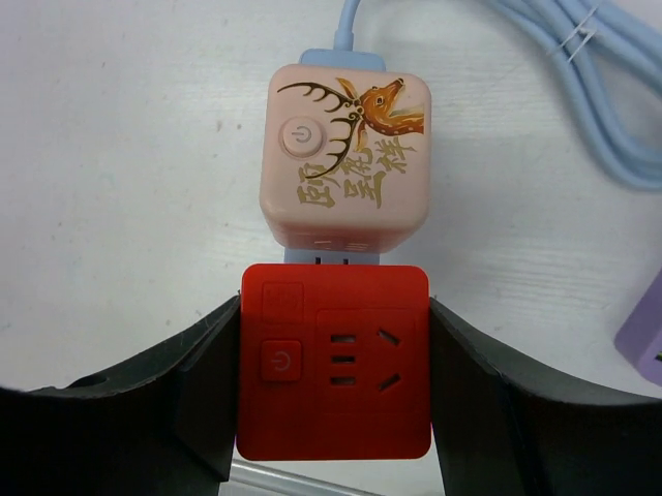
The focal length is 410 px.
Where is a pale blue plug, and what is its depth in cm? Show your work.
Position in the image: (331, 256)
Edges: (285, 255), (379, 258)
Size in the image = √((379 - 285)² + (258 - 255)²) = 94 px
Actual size ≈ 3.9 cm
Distance = focal length · actual size / size in the image = 410 · 3.9 / 94 = 17.0 cm
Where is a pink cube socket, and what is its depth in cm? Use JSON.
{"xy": [343, 155], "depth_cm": 12.5}
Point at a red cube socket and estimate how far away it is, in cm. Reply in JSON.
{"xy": [334, 362], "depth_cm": 12.2}
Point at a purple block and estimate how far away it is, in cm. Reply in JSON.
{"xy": [641, 330], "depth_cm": 22.1}
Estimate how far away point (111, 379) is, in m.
0.073
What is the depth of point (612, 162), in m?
0.220
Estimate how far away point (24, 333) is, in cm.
37.5
